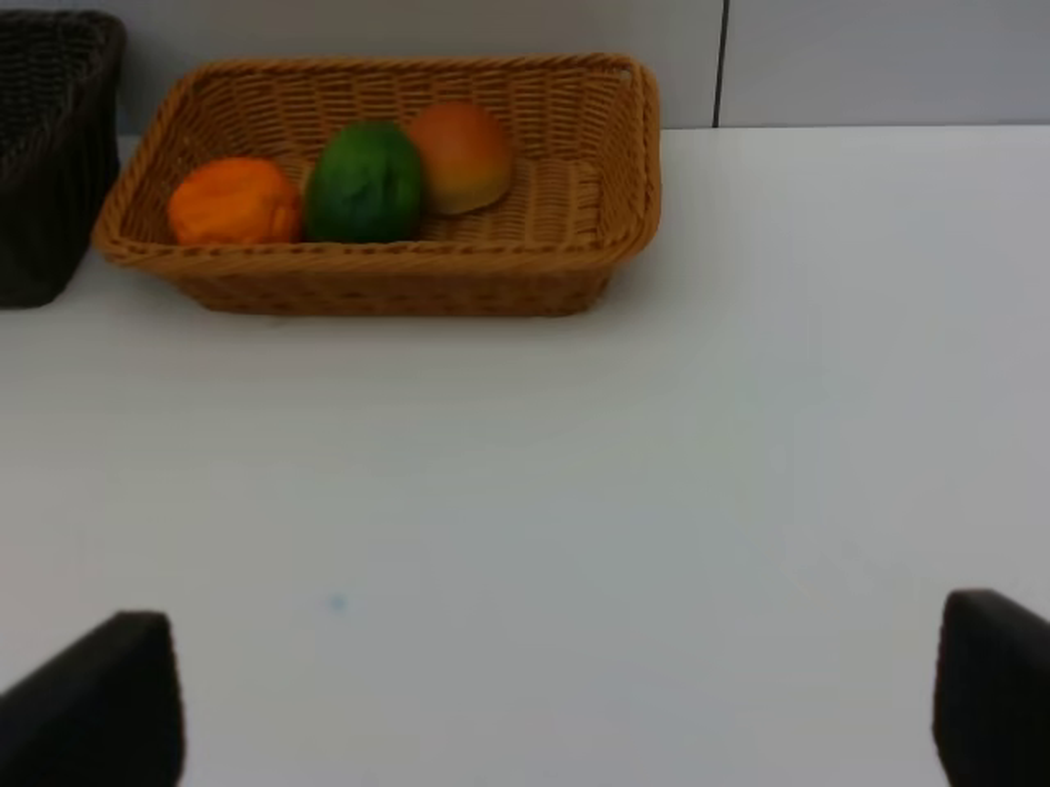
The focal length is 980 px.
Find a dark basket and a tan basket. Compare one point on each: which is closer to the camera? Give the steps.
Dark basket: at (59, 56), depth ≈ 61.3 cm
Tan basket: at (542, 253), depth ≈ 47.9 cm
Depths: 47.9 < 61.3
Closer: tan basket
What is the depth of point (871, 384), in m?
0.49
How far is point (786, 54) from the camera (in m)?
0.61
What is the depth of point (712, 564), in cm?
42.9
